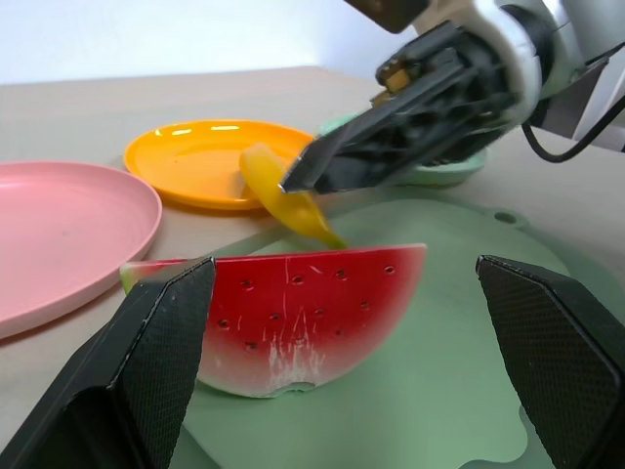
Looking at this photo, what's the depth of the spot at x=52, y=52? Answer in centimetres.
Answer: Approximately 58.7 centimetres.
Kindly provide the distance between the spot at x=250, y=395 and the spot at x=237, y=362. Answer in centimetres.
Answer: Around 1.9 centimetres.
distance camera the spot at x=562, y=428
Answer in centimetres.
Answer: I'd estimate 6.8 centimetres.
Farther one, the spot at x=237, y=362 or the spot at x=120, y=343?
Answer: The spot at x=237, y=362 is further away.
How far is the spot at x=273, y=308 from me, looking through this camera? Answer in centimetres.
Answer: That's 15.4 centimetres.
